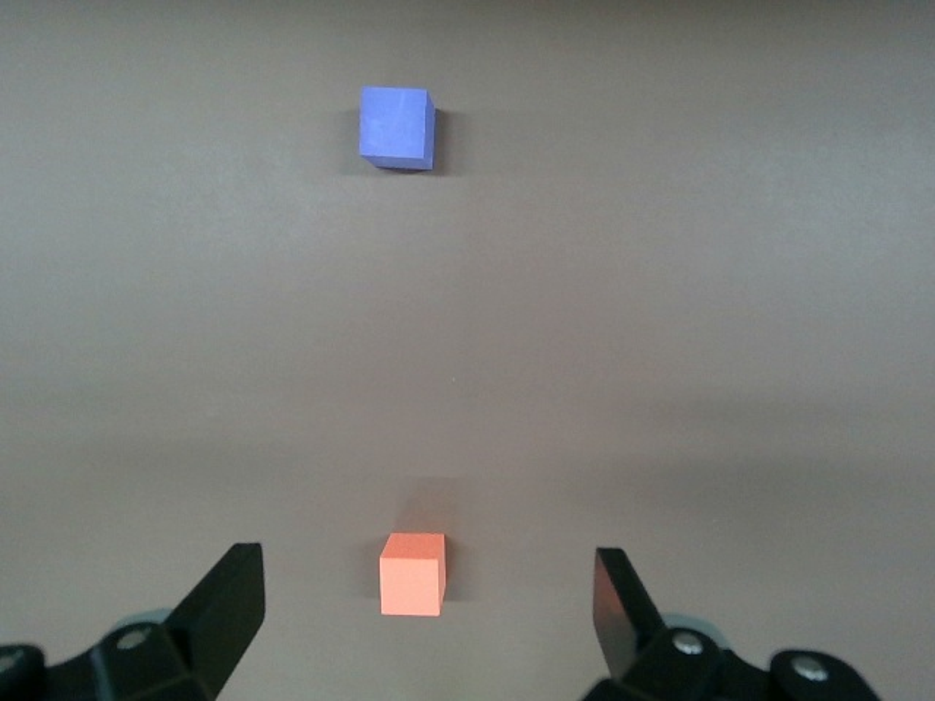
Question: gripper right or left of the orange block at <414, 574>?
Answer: right

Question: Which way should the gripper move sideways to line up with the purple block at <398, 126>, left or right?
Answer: left

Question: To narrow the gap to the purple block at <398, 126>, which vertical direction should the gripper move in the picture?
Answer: up

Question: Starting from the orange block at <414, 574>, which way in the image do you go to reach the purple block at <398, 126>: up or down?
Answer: up

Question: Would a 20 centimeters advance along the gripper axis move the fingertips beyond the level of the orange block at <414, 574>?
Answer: no

